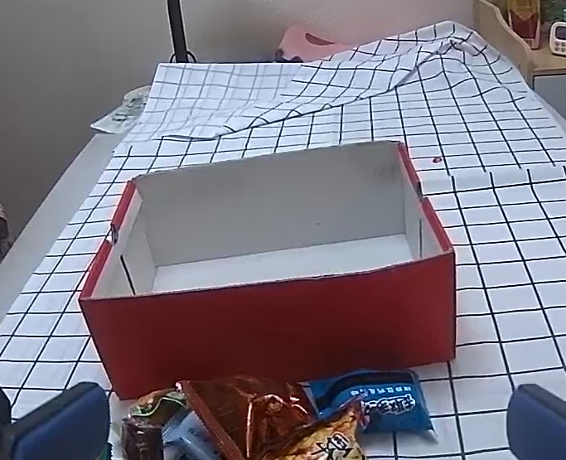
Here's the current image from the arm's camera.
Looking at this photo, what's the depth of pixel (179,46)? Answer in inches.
Around 47.1 inches.
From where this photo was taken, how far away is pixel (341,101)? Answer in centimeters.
Around 105.2 centimeters.
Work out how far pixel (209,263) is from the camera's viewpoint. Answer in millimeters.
Around 665 millimeters.
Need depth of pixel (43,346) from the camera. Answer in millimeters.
Around 580 millimeters.
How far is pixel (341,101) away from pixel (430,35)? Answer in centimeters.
Around 26.2 centimeters.
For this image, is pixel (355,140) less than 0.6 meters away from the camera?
No.
